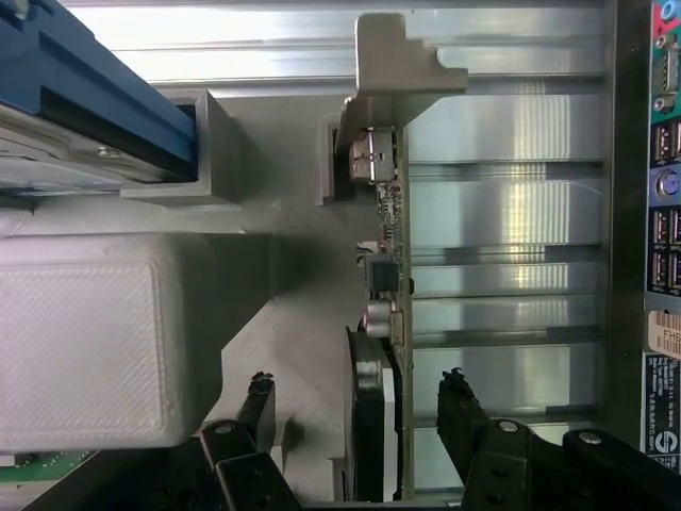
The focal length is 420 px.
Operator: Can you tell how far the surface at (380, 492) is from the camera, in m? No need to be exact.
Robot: Estimated at 0.12m.
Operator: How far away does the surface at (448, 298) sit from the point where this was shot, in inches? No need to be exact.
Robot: 8in or so.
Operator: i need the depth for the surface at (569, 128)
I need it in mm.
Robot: It's 195mm away.
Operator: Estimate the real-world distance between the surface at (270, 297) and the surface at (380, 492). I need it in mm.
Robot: It comes to 98mm.
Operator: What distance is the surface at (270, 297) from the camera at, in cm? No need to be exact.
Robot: Close to 19cm.
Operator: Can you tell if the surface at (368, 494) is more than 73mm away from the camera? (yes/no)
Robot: Yes
